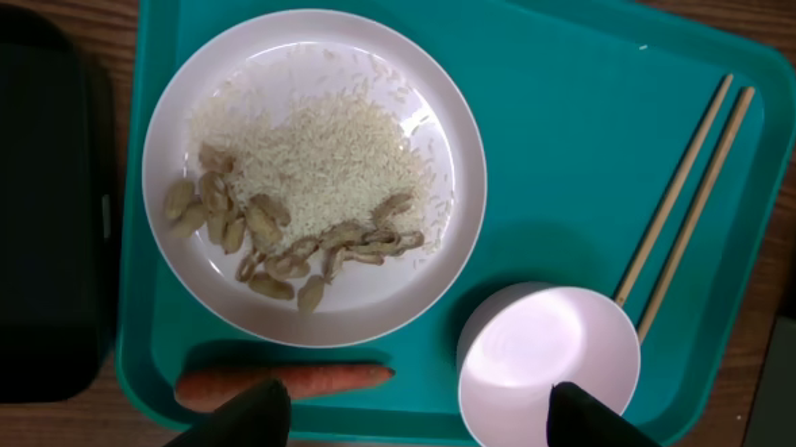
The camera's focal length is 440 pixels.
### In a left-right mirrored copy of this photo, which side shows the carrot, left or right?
Right.

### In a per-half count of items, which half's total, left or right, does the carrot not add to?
Right.

